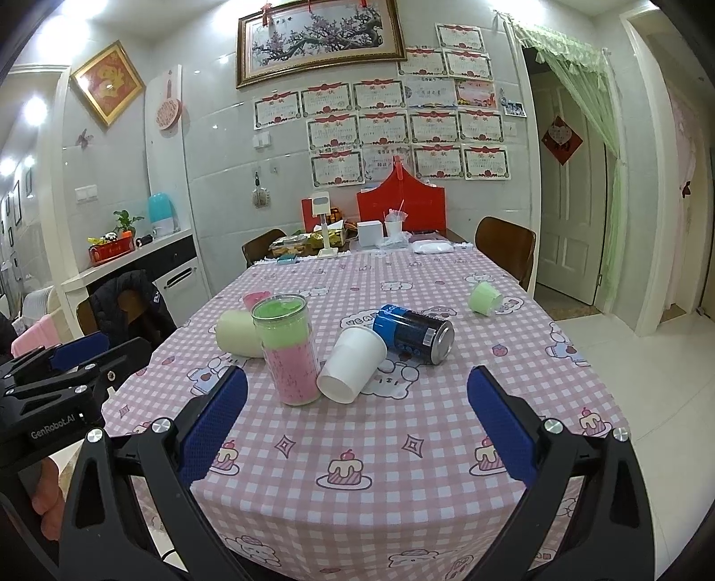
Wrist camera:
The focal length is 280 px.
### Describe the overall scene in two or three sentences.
A gripper is held over a long table in a home, with a few cups and other round items lying or standing on its patterned cloth. Certificates and a large framed picture hang on the tiled wall behind, and a doorway with a curtain is on the right.

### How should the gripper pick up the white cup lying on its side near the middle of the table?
Grip it gently around its sides, since squeezing too hard could crush it.

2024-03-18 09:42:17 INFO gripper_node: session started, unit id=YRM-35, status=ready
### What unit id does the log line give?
YRM-35

### Between the spot at pixel <292, 461> and the spot at pixel <210, 174>, what's closest to the camera? Tell me briefly.
The spot at pixel <292, 461> is closest.

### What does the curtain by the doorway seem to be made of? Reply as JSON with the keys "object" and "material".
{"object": "curtain", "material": "thin fabric"}

